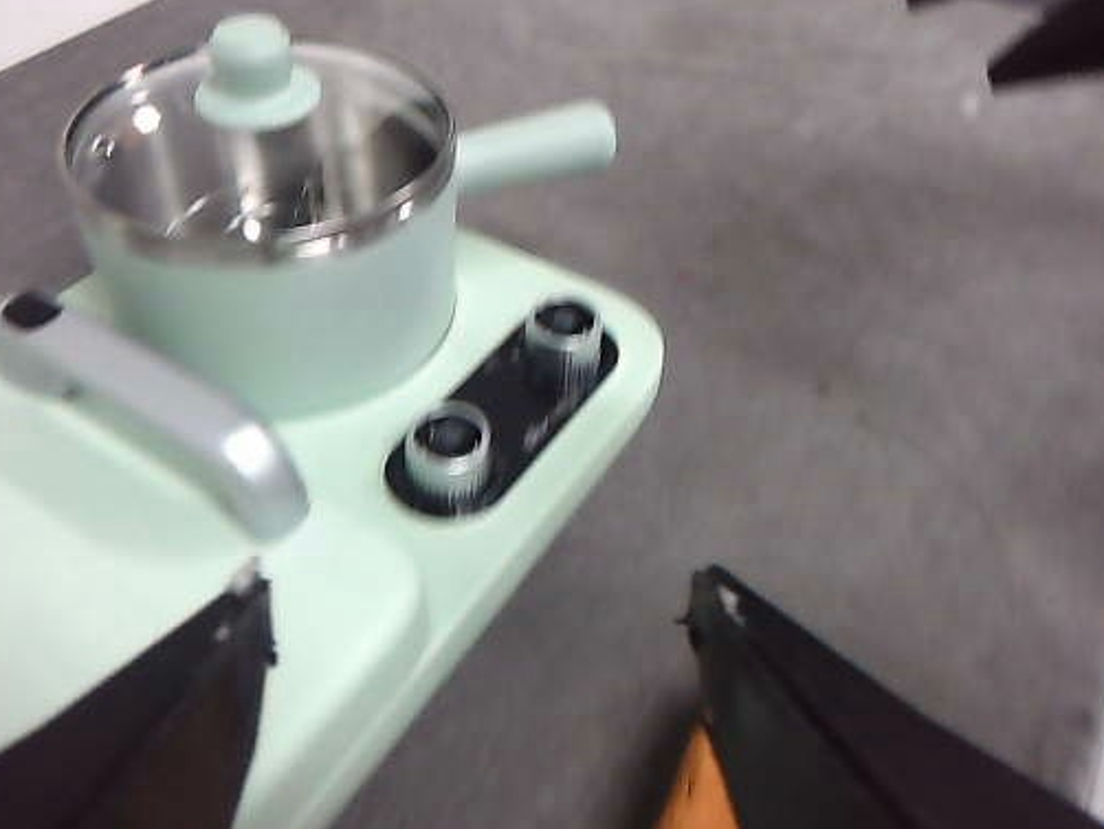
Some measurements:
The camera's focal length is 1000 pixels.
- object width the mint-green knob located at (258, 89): 4 cm.
